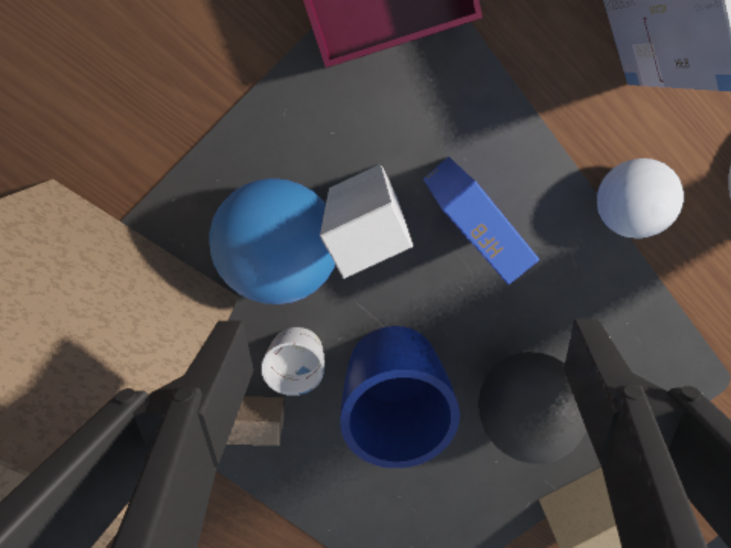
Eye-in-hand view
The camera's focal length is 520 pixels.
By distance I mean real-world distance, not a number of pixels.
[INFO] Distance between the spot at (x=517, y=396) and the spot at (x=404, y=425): 7.7 centimetres
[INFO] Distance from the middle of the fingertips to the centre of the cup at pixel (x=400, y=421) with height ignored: 10.2 centimetres
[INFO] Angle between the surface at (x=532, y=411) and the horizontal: 37°
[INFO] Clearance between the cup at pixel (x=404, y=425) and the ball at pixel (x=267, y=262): 5.3 centimetres
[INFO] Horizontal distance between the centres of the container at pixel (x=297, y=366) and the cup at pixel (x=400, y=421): 6.5 centimetres
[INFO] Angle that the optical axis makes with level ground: 68°
